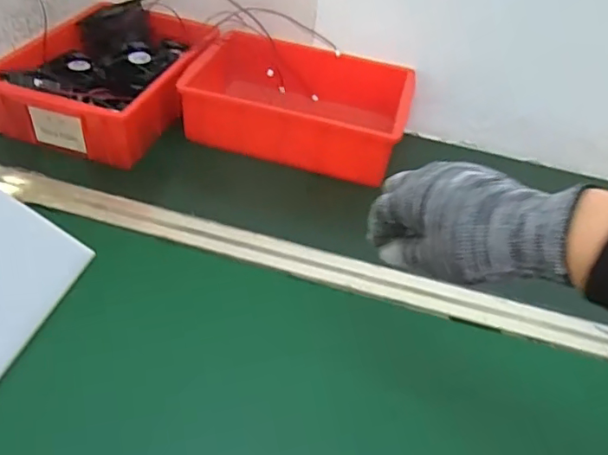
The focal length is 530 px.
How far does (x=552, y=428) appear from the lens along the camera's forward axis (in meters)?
0.463

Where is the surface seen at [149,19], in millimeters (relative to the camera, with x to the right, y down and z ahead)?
(-236, -318, 801)

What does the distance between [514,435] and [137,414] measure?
0.347m

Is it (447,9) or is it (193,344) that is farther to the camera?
(447,9)

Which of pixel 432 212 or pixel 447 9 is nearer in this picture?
pixel 432 212

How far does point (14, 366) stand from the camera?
452mm

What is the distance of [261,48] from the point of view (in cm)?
78.6

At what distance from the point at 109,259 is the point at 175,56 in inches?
13.13

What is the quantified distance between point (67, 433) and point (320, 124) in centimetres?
43.6

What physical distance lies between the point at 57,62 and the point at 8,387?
46.4 cm

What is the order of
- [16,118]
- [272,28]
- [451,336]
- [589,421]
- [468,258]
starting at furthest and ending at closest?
[272,28] > [16,118] > [451,336] > [589,421] > [468,258]

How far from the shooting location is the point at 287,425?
1.748ft

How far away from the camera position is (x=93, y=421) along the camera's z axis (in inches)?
18.20

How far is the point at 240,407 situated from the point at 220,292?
0.120 meters

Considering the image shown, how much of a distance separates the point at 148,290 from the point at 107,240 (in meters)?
0.075

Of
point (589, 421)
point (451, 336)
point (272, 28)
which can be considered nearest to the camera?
point (589, 421)

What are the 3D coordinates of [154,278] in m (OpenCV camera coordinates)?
(-0.157, 0.054, 0.552)

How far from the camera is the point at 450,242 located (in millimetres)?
308

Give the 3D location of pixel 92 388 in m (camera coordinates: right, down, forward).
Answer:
(-0.190, 0.145, 0.472)

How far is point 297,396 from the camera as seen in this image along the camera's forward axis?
1.781 ft

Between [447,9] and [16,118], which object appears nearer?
[16,118]

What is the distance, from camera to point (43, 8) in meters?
0.699

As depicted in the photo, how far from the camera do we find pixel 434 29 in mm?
989
